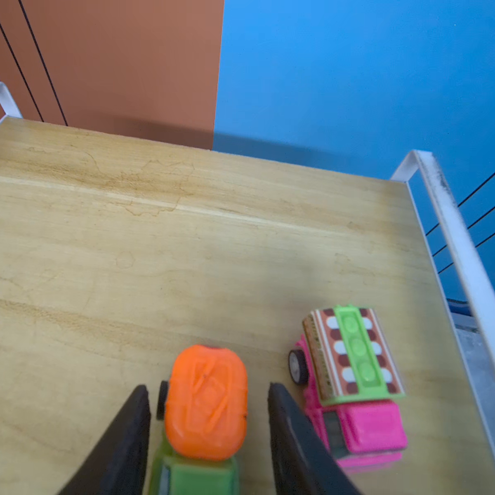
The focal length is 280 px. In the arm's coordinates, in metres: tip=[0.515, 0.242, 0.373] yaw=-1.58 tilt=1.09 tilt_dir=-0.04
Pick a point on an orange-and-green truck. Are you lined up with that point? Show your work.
Orange-and-green truck: pixel (205, 402)
Going straight down, the gripper lands at: (211, 400)
Error right in the picture: about -0.002 m
Error up in the picture: about -0.003 m
Picture right, in the arm's axes = (cos(yaw), sin(yaw)) = (cos(-1.58), sin(-1.58)) = (-0.009, -1.000)
Picture up, in the arm's axes = (-sin(yaw), cos(yaw)) = (1.000, -0.009)
Move = error right * picture right + error up * picture up = -0.002 * (-0.009, -1.000) + (-0.003) * (1.000, -0.009) = (-0.003, 0.002) m
New position = tip + move = (0.515, 0.242) + (-0.003, 0.002) = (0.512, 0.244) m
Length of the move = sqrt((-0.003)^2 + 0.002^2) = 0.004 m
Lined up (within 0.02 m)? 0.004 < 0.02, so yes
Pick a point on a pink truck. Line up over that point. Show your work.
Pink truck: pixel (353, 385)
Going straight down, the gripper lands at: (211, 400)
Error right in the picture: about 0.046 m
Error up in the picture: about 0.003 m
Picture right, in the arm's axes = (cos(yaw), sin(yaw)) = (cos(-1.58), sin(-1.58)) = (-0.009, -1.000)
Picture up, in the arm's axes = (-sin(yaw), cos(yaw)) = (1.000, -0.009)
Move = error right * picture right + error up * picture up = 0.046 * (-0.009, -1.000) + 0.003 * (1.000, -0.009) = (0.003, -0.046) m
New position = tip + move = (0.515, 0.242) + (0.003, -0.046) = (0.518, 0.196) m
Length of the move = sqrt(0.003^2 + (-0.046)^2) = 0.046 m
Lined up before moving (within 0.02 m)? 0.046 >= 0.02, so no
